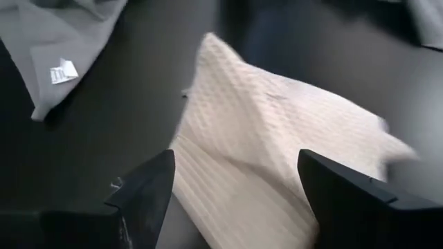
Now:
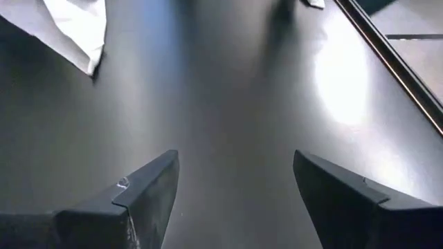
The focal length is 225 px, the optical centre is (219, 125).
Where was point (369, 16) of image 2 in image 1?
out of view
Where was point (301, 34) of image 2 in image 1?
[389, 94]
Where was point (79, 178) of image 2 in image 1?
out of view
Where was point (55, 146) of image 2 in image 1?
out of view
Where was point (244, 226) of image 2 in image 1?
out of view
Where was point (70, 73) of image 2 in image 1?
[18, 113]
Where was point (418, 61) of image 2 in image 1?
out of view
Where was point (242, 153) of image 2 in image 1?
out of view
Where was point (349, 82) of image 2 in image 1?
out of view
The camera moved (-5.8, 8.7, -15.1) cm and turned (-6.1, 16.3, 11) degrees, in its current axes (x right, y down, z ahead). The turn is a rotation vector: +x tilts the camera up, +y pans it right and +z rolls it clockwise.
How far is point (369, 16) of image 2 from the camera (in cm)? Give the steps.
In image 1: out of view, so can't triangulate
Estimated depth ≈ 53.1 cm
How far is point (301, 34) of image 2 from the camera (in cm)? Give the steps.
In image 1: (389, 94)
Lens distortion: small
Corrected for the turn = (389, 94) rotated by (6.1, -16.3, -11) degrees = (298, 53)
Shift in y = 53 − 34 = 19 px
Pixels from centre = 53 − 125 = -72 px
Depth = (focal length × move down − pixels from centre × move ahead) ÷ shift = (225 × 8.7 − (-72) × (-15.1)) ÷ 19 = (1957.5 − 1087.2) ÷ 19 = 870.3 ÷ 19 = 45.8 cm
